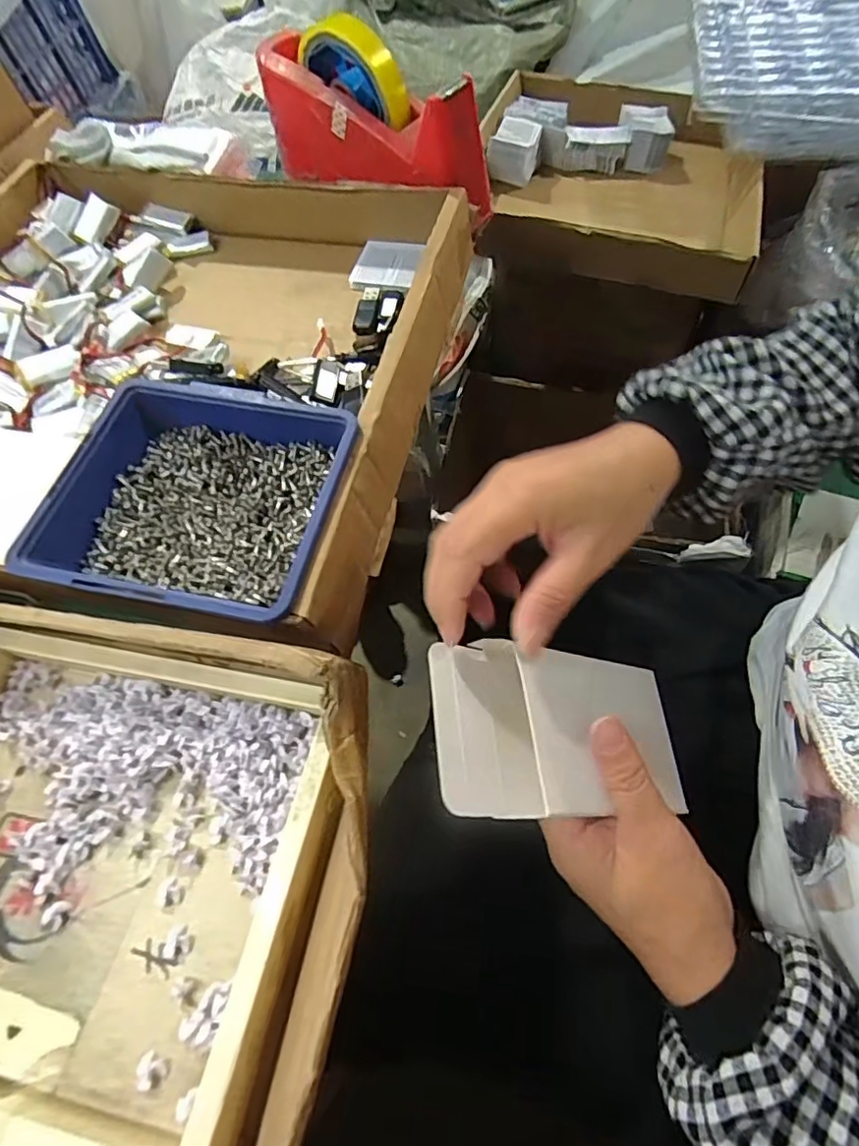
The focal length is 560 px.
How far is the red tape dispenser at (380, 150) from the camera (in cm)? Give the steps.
Edge pixels: (259, 47), (488, 218)
Real size: about 22.5 cm
Size in the image = sqrt((488 - 259)^2 + (218 - 47)^2) = 286 px
Distance from the camera = focal length * real size / size in the image = 560 * 22.5 / 286 = 44.1 cm
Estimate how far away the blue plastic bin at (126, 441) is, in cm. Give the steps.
Edge pixels: (7, 570), (357, 425)
Real size: about 20.4 cm
Size in the image = sqrt((357 - 7)^2 + (570 - 425)^2) = 379 px
Distance from the camera = focal length * real size / size in the image = 560 * 20.4 / 379 = 30.1 cm
